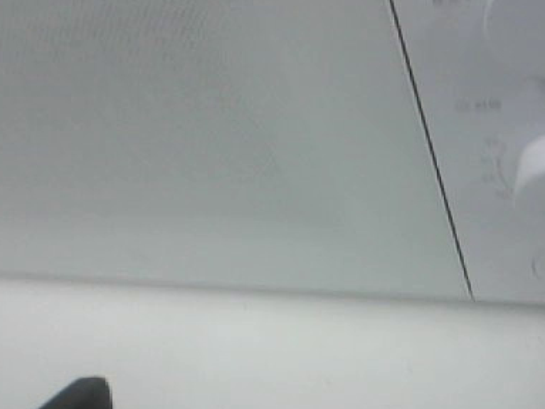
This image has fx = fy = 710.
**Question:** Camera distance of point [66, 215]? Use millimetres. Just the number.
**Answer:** 353

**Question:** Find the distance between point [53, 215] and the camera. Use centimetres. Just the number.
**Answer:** 35.6

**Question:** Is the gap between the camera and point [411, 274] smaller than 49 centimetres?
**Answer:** yep

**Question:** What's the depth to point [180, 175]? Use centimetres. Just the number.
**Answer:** 30.0

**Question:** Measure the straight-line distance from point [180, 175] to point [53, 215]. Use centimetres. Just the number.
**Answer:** 9.0

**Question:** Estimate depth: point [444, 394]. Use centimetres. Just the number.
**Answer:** 30.1

